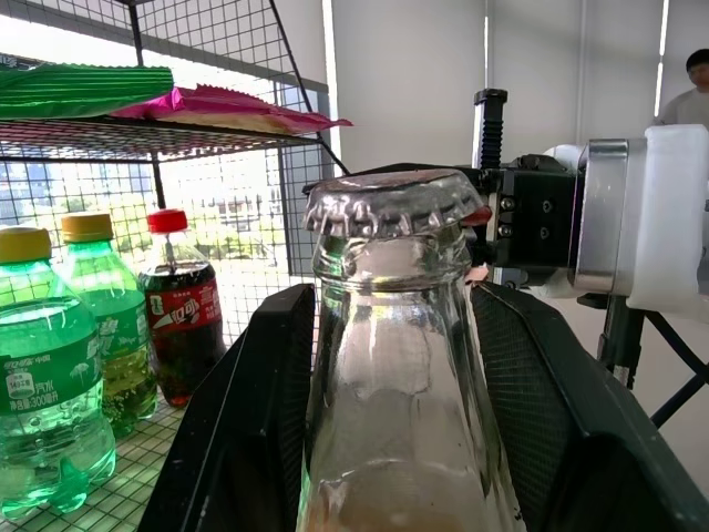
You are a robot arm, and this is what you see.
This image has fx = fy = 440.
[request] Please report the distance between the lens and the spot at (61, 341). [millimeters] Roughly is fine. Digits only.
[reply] 232
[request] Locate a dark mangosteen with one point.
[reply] dark mangosteen not visible
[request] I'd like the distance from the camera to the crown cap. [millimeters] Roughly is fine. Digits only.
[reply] 81
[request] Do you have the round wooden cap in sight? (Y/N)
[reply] N
